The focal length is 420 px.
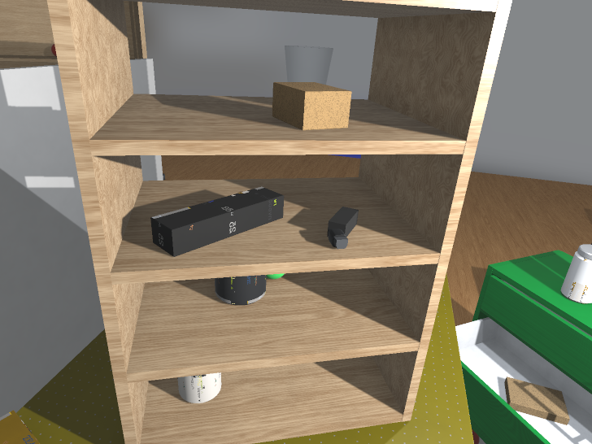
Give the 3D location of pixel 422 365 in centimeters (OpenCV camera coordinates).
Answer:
(19.1, 21.7, 62.5)

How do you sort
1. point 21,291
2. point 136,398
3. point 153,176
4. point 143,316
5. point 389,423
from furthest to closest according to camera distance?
point 153,176, point 21,291, point 389,423, point 143,316, point 136,398

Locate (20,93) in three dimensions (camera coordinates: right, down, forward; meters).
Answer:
(-0.629, -0.295, 0.951)

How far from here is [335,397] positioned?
0.69m

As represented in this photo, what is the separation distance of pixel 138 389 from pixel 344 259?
0.36 m

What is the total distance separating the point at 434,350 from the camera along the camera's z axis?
834 mm

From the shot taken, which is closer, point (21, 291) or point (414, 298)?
point (414, 298)

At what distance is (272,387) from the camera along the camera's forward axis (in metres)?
0.70

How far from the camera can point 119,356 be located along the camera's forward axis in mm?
505

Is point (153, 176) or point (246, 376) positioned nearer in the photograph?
point (246, 376)

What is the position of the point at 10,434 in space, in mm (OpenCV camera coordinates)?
(-398, 296, 572)

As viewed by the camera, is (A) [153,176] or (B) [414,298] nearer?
(B) [414,298]

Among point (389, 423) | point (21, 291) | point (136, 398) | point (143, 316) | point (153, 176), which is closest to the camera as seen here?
point (136, 398)

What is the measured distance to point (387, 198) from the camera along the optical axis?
69.5 cm

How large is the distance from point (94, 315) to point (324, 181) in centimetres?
95.6

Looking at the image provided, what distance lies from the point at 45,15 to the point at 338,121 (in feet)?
5.92

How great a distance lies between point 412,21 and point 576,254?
73.9 centimetres

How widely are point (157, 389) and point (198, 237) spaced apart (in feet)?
1.08

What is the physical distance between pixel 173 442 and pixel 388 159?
0.54 m

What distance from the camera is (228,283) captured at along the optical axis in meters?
0.64

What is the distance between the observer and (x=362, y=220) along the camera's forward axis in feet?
2.06

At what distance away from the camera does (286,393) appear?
0.69m

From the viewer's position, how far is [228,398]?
67.6 centimetres
